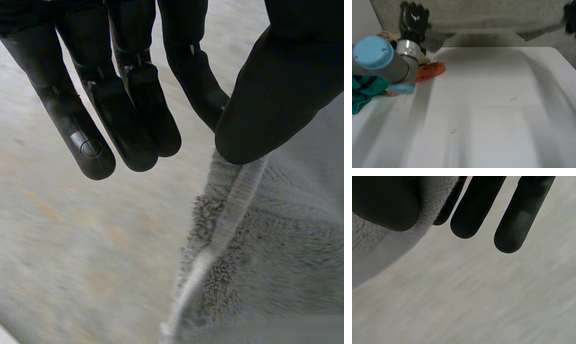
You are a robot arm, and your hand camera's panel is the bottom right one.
Give me the depth of the spot at 552,229. Answer in m. No need to be exact. Leave out the unit.

0.59

How far from the spot at 552,229 is the spot at 562,192 in m? No need to be exact. Leave out the unit.

0.09

the depth at the spot at 507,299 in m? No need to be exact. Leave out the unit.

0.57

